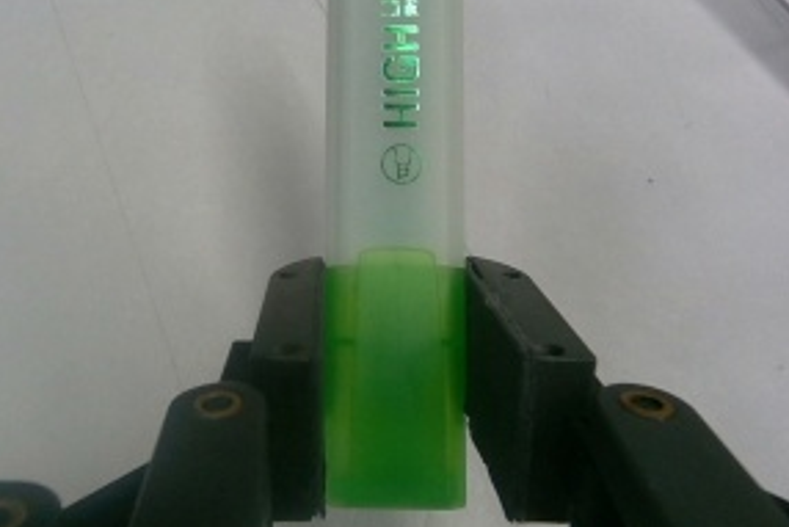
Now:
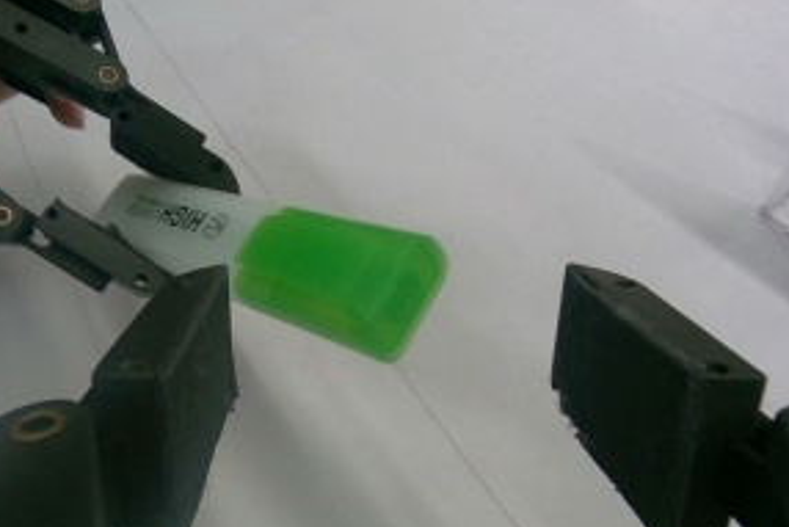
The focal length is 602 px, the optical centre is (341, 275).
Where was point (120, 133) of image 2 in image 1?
moved
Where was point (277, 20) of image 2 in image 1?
out of view
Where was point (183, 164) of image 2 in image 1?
moved
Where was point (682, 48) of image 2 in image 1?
out of view
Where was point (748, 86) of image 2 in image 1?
out of view
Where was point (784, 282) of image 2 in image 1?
[742, 27]
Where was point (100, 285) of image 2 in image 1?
moved
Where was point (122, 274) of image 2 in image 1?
moved
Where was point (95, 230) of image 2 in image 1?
moved
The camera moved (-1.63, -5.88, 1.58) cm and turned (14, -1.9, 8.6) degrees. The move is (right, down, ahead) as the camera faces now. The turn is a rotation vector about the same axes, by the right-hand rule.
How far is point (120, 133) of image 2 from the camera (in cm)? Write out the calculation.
Match in image 1: it moved, so can't triangulate
Depth ~ 16.1 cm
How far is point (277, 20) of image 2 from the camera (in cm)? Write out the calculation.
Match in image 1: out of view, so can't triangulate
Depth ~ 35.9 cm
